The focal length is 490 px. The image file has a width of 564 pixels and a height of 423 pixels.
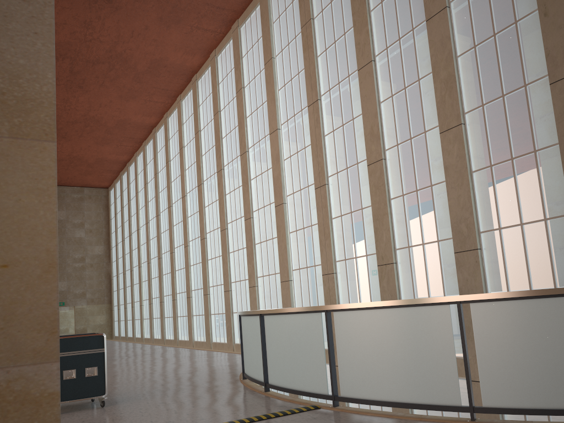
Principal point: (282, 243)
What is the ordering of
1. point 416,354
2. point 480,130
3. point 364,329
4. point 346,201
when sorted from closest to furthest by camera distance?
point 416,354
point 364,329
point 480,130
point 346,201

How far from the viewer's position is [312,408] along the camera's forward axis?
8411 mm

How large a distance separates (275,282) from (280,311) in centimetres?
1312

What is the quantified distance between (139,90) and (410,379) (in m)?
31.3

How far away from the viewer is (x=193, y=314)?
32.7 metres

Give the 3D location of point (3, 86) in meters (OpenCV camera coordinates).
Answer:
(-2.59, -1.45, 4.52)

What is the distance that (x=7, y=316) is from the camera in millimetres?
4268

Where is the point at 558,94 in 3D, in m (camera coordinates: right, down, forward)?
(6.32, -3.41, 11.15)

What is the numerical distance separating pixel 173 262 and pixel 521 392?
104 feet

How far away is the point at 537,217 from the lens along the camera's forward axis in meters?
11.7

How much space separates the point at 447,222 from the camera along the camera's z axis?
14.1 metres

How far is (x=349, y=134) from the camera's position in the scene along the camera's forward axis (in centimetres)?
1807

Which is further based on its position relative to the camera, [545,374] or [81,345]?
[81,345]

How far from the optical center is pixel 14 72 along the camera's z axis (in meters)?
4.59

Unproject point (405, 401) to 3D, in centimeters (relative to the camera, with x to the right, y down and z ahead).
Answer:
(188, 242, 744)

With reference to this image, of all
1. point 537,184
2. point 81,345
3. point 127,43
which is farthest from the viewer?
point 127,43

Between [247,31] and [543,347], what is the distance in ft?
76.9

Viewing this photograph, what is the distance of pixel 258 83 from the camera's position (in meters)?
24.5

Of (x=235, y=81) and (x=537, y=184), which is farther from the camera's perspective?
(x=235, y=81)

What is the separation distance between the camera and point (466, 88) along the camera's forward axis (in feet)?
44.4

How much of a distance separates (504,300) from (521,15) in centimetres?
886

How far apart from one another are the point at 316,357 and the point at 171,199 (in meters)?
29.7

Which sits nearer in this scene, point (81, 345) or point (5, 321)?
point (5, 321)
